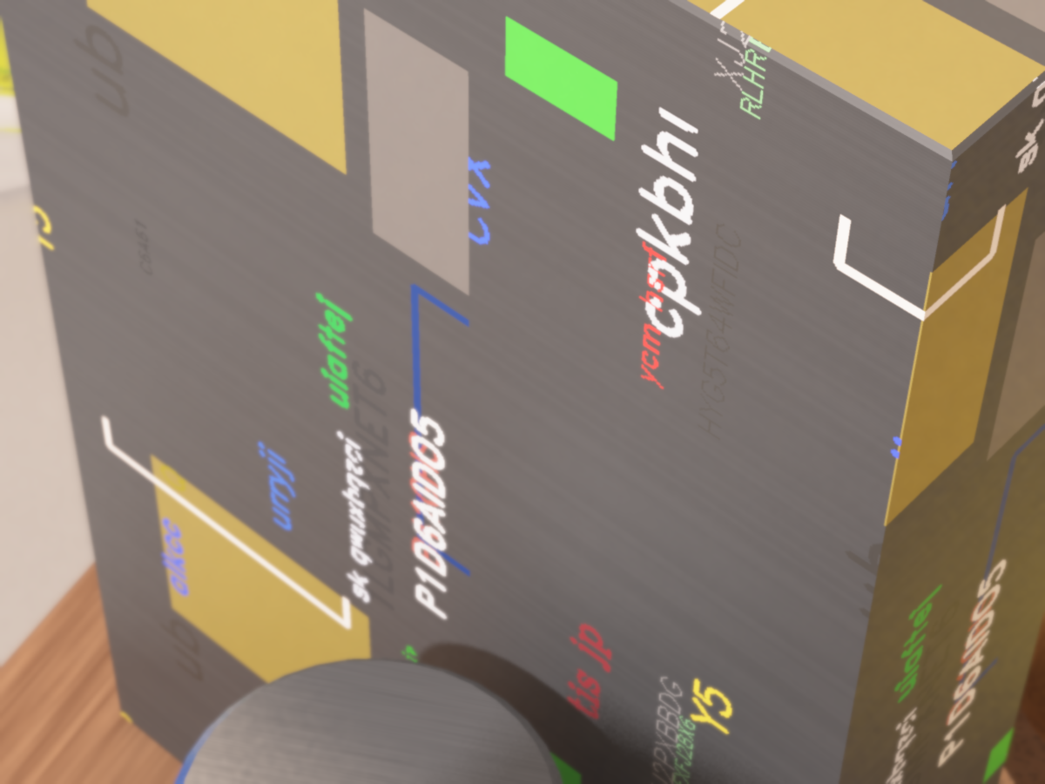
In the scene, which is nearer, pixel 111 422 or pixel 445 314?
pixel 445 314

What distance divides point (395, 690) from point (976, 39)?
6.58 inches

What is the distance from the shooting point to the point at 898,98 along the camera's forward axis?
315mm

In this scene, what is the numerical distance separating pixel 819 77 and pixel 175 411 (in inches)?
8.19

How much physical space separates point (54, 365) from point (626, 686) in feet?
4.097

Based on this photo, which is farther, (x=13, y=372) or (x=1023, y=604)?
(x=13, y=372)

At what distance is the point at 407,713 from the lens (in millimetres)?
435

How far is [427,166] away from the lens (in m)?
0.387

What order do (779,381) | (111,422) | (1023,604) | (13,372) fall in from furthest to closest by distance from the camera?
(13,372)
(111,422)
(1023,604)
(779,381)

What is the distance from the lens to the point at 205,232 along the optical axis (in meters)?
0.446

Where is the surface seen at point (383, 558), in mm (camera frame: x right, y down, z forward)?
(-25, 30, 469)

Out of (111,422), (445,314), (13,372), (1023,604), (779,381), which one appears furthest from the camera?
(13,372)

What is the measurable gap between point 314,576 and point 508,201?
0.136 metres

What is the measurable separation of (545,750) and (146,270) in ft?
0.371

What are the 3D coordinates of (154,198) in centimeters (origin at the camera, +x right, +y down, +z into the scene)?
(-6.3, -3.3, 45.2)

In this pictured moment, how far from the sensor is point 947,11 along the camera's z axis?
0.326 meters

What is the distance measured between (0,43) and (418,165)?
1.446 m

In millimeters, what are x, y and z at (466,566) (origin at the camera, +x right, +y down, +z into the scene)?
(-10, 30, 449)

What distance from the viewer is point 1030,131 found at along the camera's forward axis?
32.3 centimetres

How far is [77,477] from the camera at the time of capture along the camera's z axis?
1.582m

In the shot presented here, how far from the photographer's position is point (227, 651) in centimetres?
54.2

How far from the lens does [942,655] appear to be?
0.413m

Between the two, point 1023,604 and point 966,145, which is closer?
point 966,145
